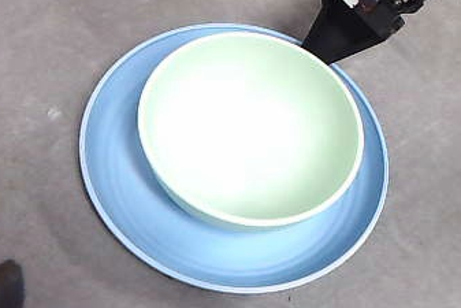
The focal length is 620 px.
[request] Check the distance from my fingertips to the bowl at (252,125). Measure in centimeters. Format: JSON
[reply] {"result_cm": 30.2}
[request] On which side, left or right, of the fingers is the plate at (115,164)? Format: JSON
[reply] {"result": "left"}
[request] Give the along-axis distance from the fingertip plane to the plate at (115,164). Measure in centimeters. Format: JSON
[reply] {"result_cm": 24.9}
